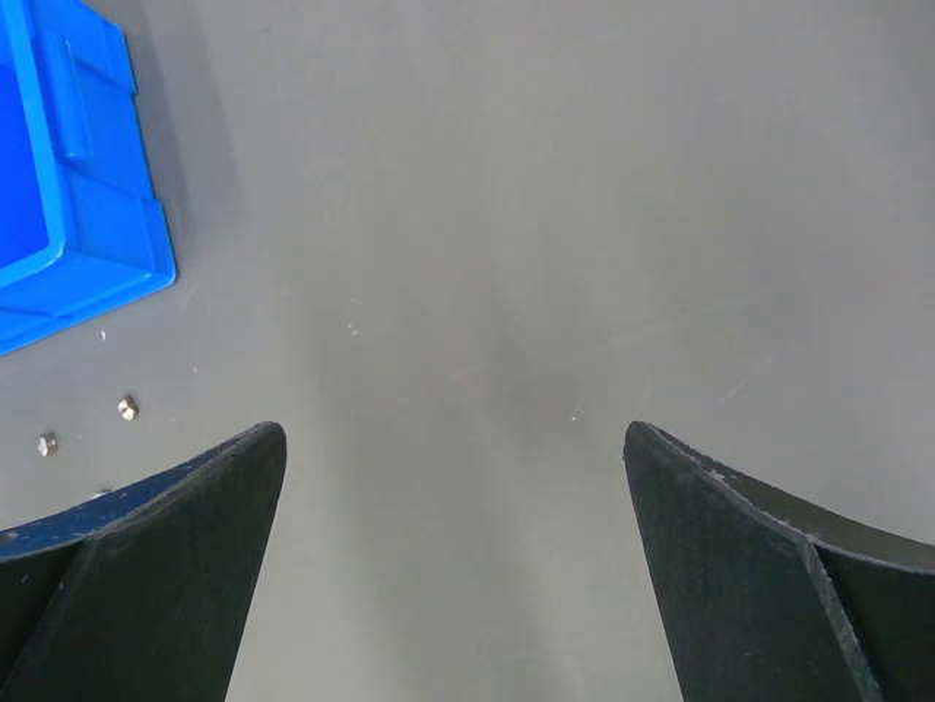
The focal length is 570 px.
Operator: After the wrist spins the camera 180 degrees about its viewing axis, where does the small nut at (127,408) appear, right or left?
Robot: Right
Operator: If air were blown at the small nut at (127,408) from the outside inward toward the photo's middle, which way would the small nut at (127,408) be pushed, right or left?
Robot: Right
